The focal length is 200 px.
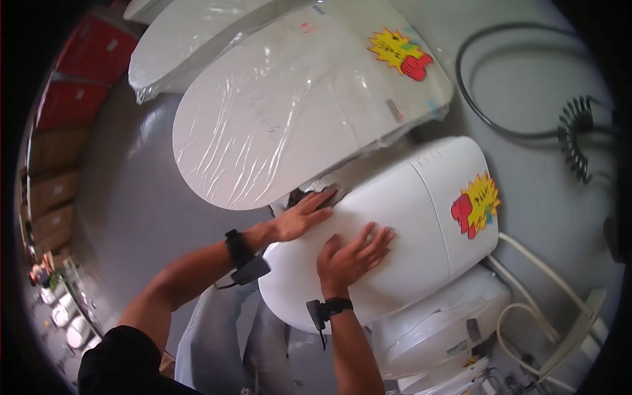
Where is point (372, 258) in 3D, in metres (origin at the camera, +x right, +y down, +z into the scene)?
(0.106, 0.099, 0.414)

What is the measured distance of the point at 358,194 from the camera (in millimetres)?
431

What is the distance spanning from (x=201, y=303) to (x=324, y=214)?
0.448m

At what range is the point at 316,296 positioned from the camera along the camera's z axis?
49.7 centimetres

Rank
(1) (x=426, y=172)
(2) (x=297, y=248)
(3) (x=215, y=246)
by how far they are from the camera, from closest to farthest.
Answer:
(3) (x=215, y=246), (1) (x=426, y=172), (2) (x=297, y=248)

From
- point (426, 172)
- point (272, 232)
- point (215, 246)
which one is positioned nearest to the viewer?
point (215, 246)

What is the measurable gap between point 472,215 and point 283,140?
486mm

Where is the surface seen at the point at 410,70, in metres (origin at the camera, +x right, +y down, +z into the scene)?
(0.208, -0.334, 0.358)

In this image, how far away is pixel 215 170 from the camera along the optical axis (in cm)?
41.9

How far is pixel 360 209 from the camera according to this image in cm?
43.6

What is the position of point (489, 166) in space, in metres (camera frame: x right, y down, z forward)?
(0.424, -0.114, 0.374)

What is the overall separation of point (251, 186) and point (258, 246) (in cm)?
15.0

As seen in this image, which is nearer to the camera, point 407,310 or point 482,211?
point 482,211

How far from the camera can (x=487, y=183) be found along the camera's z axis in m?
0.381

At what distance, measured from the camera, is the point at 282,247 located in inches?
18.26

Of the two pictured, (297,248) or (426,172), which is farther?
(297,248)

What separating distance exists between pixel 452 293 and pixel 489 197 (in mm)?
380

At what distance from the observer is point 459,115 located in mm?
417

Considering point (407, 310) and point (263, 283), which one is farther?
point (407, 310)

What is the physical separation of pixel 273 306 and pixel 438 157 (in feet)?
1.862

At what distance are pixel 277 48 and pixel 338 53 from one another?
0.140m

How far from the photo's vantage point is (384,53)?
346mm

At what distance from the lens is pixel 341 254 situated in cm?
39.7
